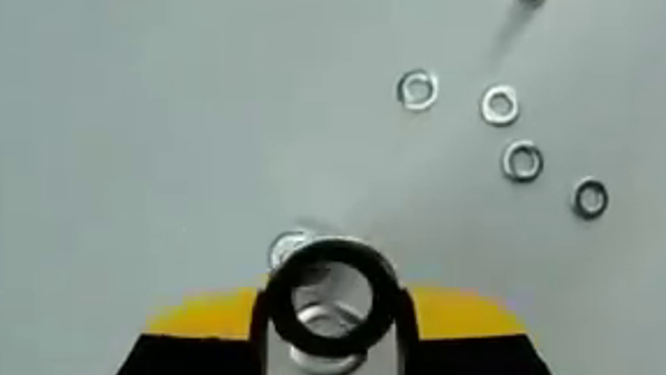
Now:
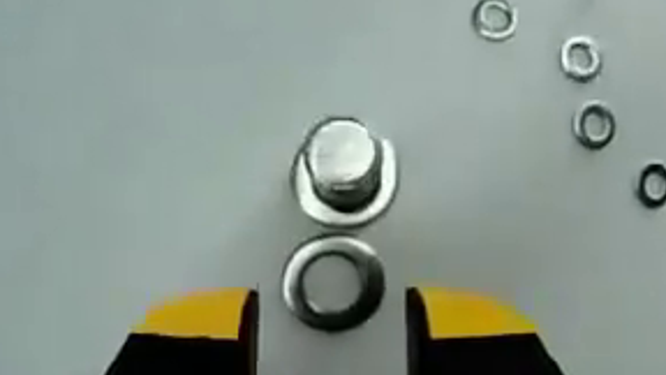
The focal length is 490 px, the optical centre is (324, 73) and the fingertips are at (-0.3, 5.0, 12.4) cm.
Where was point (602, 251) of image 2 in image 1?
[551, 267]
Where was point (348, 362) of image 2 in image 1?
out of view
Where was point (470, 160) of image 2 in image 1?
[415, 217]
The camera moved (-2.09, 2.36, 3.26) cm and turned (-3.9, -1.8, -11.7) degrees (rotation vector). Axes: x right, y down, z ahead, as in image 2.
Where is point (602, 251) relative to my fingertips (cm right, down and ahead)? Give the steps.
In image 1: (551, 267)
Lens distortion: too large to triangulate
Estimated depth ≈ 16.1 cm
Right of the camera ≈ 10.9 cm
Down from the camera ≈ 6.9 cm
Offset = (right, down, depth) − fingertips = (10.9, 6.9, 16.1) − (-0.3, 5.0, 12.4) = (11.2, 1.9, 3.7) cm
Between the fingers? no
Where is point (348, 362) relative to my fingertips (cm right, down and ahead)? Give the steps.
In image 1: out of view, so can't triangulate
Estimated depth ≈ 15.6 cm
Right of the camera ≈ 0.8 cm
Down from the camera ≈ 10.5 cm
Offset = (right, down, depth) − fingertips = (0.8, 10.5, 15.6) − (-0.3, 5.0, 12.4) = (1.1, 5.5, 3.2) cm
Between the fingers? no
